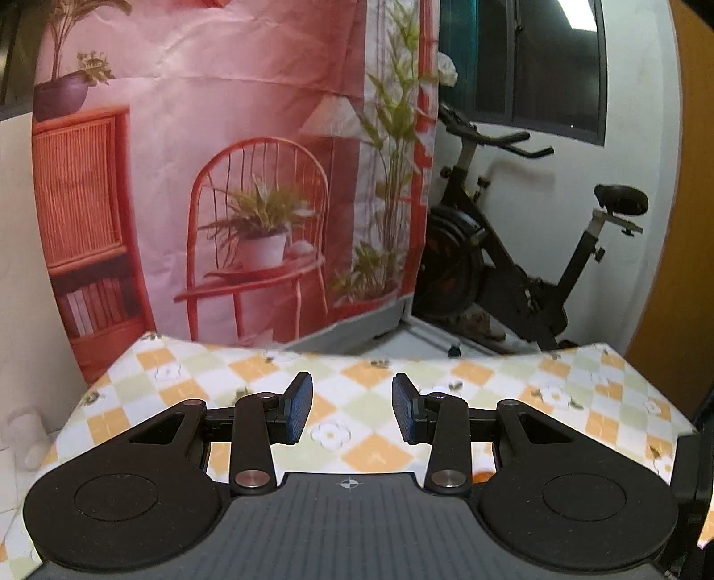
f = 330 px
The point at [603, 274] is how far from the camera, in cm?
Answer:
The point at [603, 274] sits about 110.9 centimeters away.
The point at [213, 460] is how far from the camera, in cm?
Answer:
The point at [213, 460] sits about 29.6 centimeters away.
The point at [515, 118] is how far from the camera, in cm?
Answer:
The point at [515, 118] sits about 130.1 centimeters away.
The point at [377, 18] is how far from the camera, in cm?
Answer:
The point at [377, 18] sits about 75.1 centimeters away.
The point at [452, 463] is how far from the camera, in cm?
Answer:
The point at [452, 463] sits about 6.6 centimeters away.
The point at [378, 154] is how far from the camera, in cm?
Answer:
The point at [378, 154] sits about 98.4 centimeters away.
